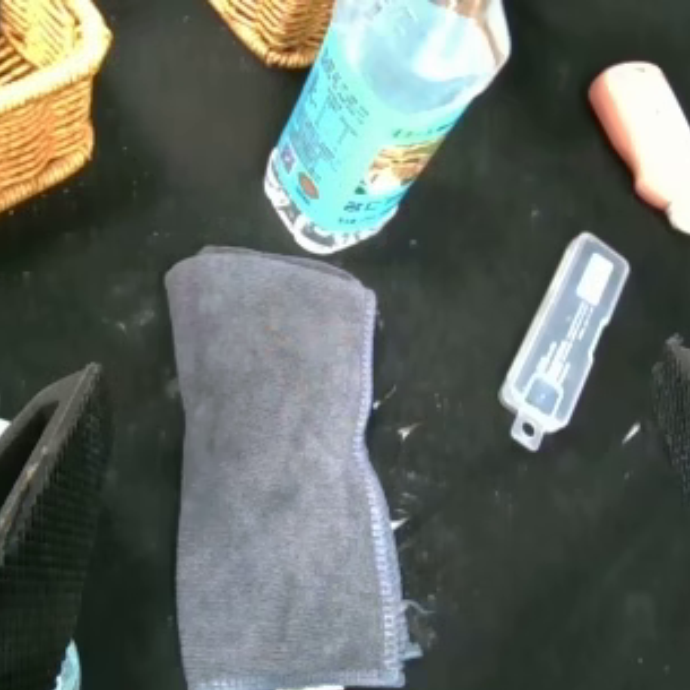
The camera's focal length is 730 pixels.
Question: How broad is the grey towel located at (288, 587), in centimetres? Number only.
Answer: 7.7

Question: How long is it, the grey towel located at (288, 587), in centimetres? Number only.
Answer: 17.0

